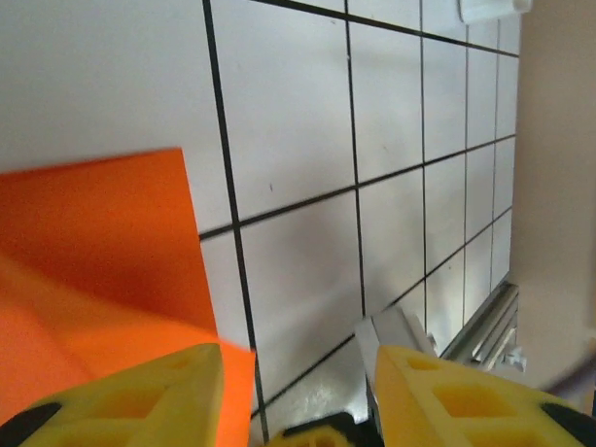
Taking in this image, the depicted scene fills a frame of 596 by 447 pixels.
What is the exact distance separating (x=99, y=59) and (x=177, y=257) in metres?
0.076

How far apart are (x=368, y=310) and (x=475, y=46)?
0.293 m

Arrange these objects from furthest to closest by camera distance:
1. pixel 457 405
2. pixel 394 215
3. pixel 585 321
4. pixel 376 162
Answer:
pixel 585 321
pixel 394 215
pixel 376 162
pixel 457 405

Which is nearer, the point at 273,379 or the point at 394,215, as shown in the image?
the point at 273,379

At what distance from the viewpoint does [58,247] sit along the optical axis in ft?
0.401

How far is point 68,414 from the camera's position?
0.060 m

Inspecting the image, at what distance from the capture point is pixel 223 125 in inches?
6.55

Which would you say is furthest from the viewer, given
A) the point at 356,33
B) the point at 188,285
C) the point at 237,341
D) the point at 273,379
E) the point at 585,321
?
the point at 585,321

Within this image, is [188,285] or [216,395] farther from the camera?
[188,285]

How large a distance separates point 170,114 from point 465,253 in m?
0.367

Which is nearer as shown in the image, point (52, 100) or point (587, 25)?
point (52, 100)

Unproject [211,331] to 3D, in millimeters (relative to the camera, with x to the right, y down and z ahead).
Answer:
(-39, 48, 171)

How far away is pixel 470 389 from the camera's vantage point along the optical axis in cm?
7.2

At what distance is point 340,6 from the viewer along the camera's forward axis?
218 mm

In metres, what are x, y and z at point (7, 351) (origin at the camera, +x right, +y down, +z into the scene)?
(-0.088, 0.039, 0.114)

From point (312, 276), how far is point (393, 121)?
0.429 feet

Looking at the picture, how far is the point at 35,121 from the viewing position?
0.114 m

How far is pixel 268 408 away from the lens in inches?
8.13

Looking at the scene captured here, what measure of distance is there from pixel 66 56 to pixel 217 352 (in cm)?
10.3

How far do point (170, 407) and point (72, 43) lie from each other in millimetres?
116

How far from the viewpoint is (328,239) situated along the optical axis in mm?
232

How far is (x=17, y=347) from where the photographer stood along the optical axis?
11.6cm

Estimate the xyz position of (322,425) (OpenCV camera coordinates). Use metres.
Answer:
(0.013, 0.105, 0.199)
